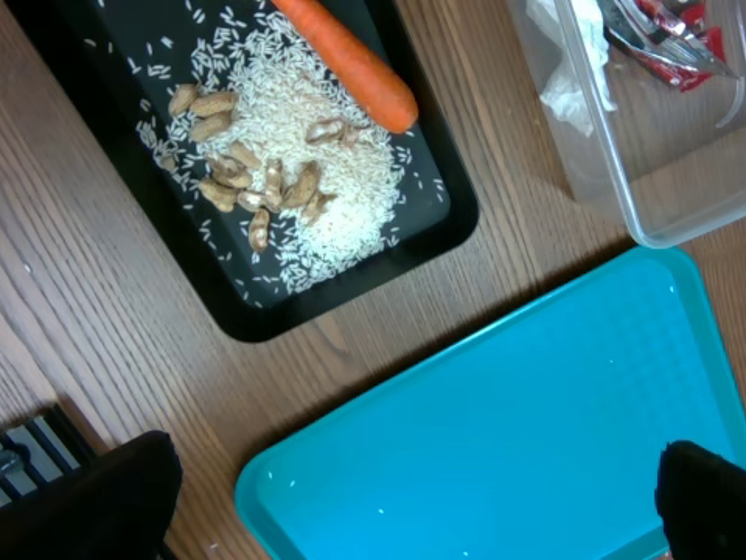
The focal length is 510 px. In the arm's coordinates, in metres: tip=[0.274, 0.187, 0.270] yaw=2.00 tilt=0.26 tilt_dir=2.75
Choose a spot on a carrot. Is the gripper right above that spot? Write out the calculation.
Carrot: pixel (378, 87)
Where the gripper would land: (344, 224)
Error right in the image: about 0.022 m
Error up in the image: about 0.088 m
Image right, in the arm's axes = (cos(yaw), sin(yaw)) = (cos(2.00), sin(2.00)) = (-0.416, 0.909)
Image up, in the arm's axes = (-sin(yaw), cos(yaw)) = (-0.909, -0.416)
Move = error right * image right + error up * image up = 0.022 * (-0.416, 0.909) + 0.088 * (-0.909, -0.416) = (-0.089, -0.017) m
New position = tip + move = (0.274, 0.187) + (-0.089, -0.017) = (0.185, 0.170) m
Distance to move = sqrt((-0.089)^2 + (-0.017)^2) = 0.091 m
Lined up (within 0.02 m)? 0.091 >= 0.02, so no
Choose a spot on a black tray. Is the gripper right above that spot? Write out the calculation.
Black tray: pixel (254, 308)
Where the gripper would land: (344, 224)
Error right in the image: about -0.065 m
Error up in the image: about -0.060 m
Image right, in the arm's axes = (cos(yaw), sin(yaw)) = (cos(2.00), sin(2.00)) = (-0.416, 0.909)
Image up, in the arm's axes = (-sin(yaw), cos(yaw)) = (-0.909, -0.416)
Move = error right * image right + error up * image up = -0.065 * (-0.416, 0.909) + (-0.060) * (-0.909, -0.416) = (0.082, -0.034) m
New position = tip + move = (0.274, 0.187) + (0.082, -0.034) = (0.356, 0.153) m
Distance to move = sqrt(0.082^2 + (-0.034)^2) = 0.089 m
Lined up (within 0.02 m)? 0.089 >= 0.02, so no
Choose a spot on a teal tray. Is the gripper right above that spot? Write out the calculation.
Teal tray: pixel (488, 459)
Where the gripper would land: (344, 224)
Error right in the image: about 0.116 m
Error up in the image: about -0.206 m
Image right, in the arm's axes = (cos(yaw), sin(yaw)) = (cos(2.00), sin(2.00)) = (-0.416, 0.909)
Image up, in the arm's axes = (-sin(yaw), cos(yaw)) = (-0.909, -0.416)
Move = error right * image right + error up * image up = 0.116 * (-0.416, 0.909) + (-0.206) * (-0.909, -0.416) = (0.139, 0.191) m
New position = tip + move = (0.274, 0.187) + (0.139, 0.191) = (0.413, 0.378) m
Distance to move = sqrt(0.139^2 + 0.191^2) = 0.236 m
Lined up (within 0.02 m)? 0.236 >= 0.02, so no
